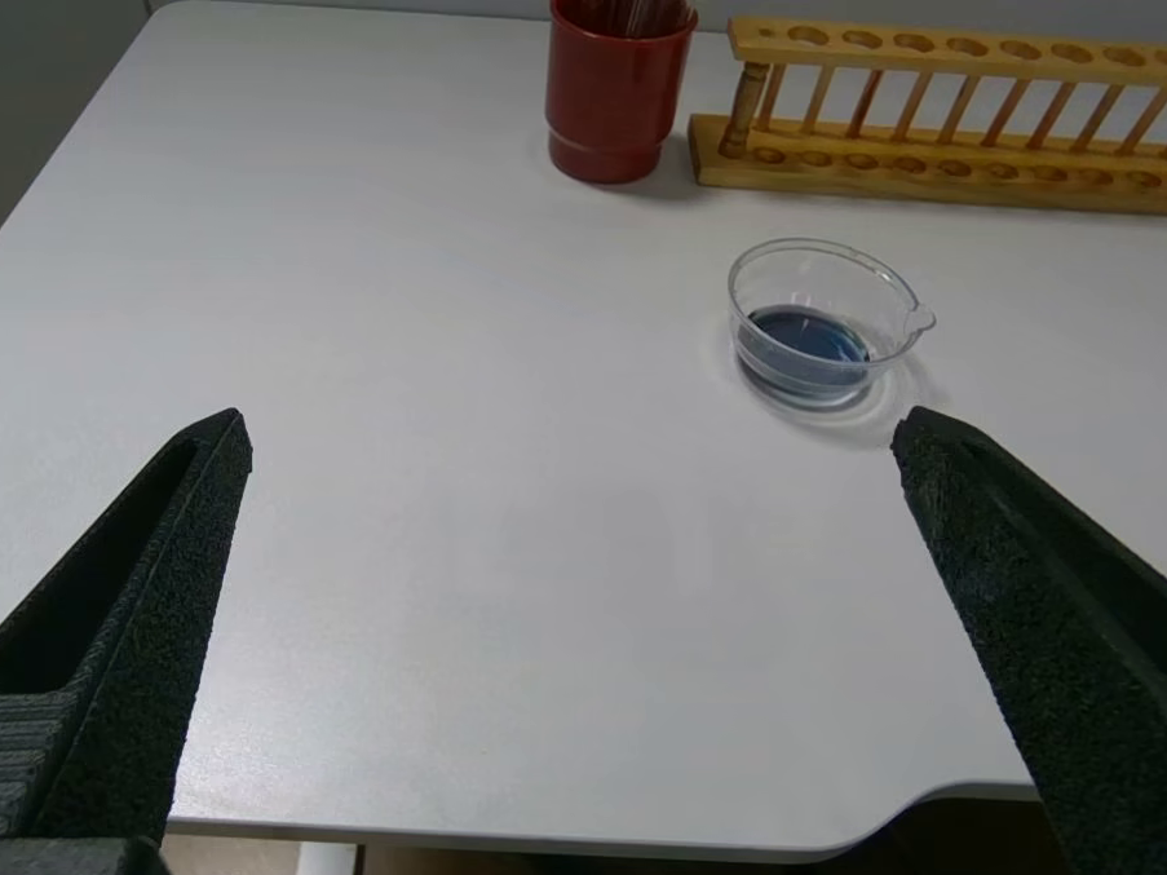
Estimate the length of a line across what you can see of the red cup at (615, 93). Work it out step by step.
Actual span ≈ 7.4 cm
Endpoints: (547, 87), (676, 100)
Span in pixels = √((676 − 547)² + (100 − 87)²) = 130 px
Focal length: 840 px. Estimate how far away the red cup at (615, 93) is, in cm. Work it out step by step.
Distance = focal length × actual span ÷ span in pixels = 840 × 7.4 ÷ 130 = 47.8 cm
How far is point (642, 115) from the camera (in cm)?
47.0
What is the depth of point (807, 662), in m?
0.307
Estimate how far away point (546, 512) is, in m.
0.345
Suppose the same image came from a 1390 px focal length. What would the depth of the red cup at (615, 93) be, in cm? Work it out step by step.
Distance = focal length × actual span ÷ span in pixels = 1390 × 7.4 ÷ 130 = 79.1 cm
